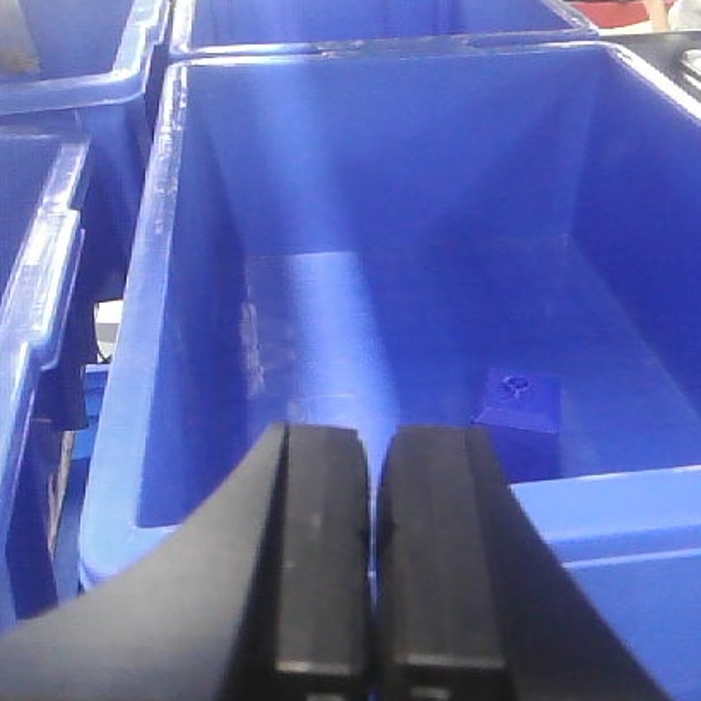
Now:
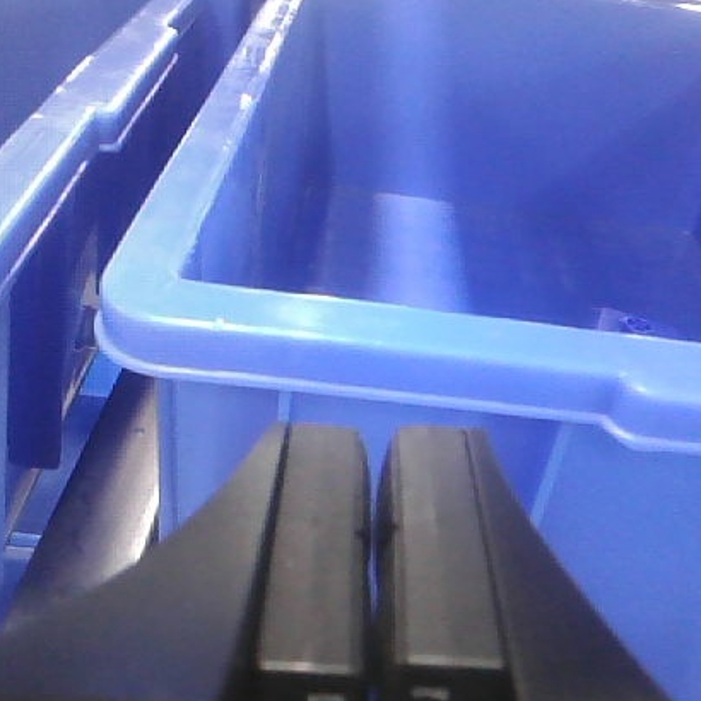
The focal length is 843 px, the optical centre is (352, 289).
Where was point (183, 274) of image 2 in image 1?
[139, 519]
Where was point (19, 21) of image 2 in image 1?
out of view
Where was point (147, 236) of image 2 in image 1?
[104, 488]
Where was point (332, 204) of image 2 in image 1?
[249, 279]
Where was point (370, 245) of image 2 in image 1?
[290, 315]
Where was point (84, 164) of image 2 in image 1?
[33, 394]
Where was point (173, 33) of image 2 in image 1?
[76, 215]
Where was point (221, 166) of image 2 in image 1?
[148, 388]
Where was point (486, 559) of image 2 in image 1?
on the gripper
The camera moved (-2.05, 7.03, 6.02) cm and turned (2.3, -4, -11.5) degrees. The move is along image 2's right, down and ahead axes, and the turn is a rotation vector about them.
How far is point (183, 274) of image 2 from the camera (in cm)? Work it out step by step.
In image 1: (139, 519)
Lens distortion: small
With the camera's turn undone = (139, 519) rotated by (-2.3, 4, 11.5) degrees = (154, 510)
Shift in y = 510 - 274 = 236 px
Pixels from centre = 510 - 289 = 221 px
Depth = (focal length * move down - pixels from centre * move ahead) / shift = (843 * 7.03 - 221 * 6.02) / 236 = (5926.29 - 1330.42) / 236 = 4595.87 / 236 = 19.5 cm
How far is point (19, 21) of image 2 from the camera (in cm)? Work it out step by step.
In image 1: out of view, so can't triangulate
Estimated depth: about 47.4 cm
